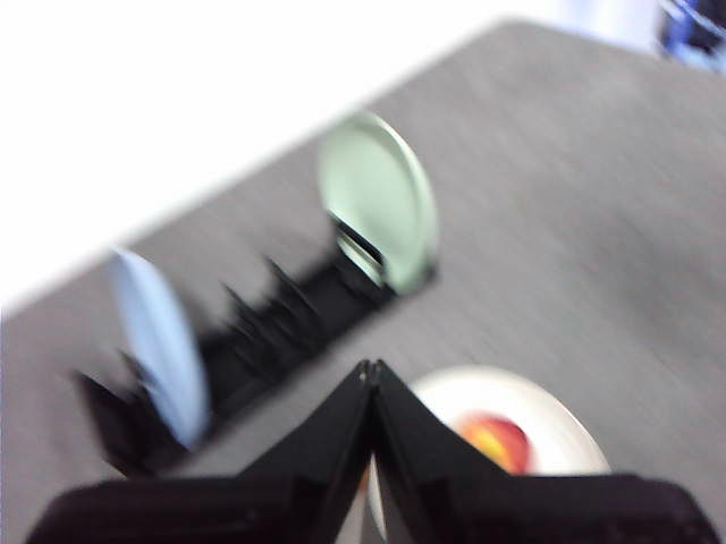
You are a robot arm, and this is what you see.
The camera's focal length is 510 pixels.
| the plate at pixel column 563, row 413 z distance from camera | 503 millimetres |
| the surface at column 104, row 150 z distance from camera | 734 millimetres |
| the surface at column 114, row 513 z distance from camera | 53 millimetres |
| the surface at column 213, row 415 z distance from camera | 548 millimetres |
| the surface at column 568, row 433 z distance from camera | 488 millimetres |
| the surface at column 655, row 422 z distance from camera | 485 millimetres |
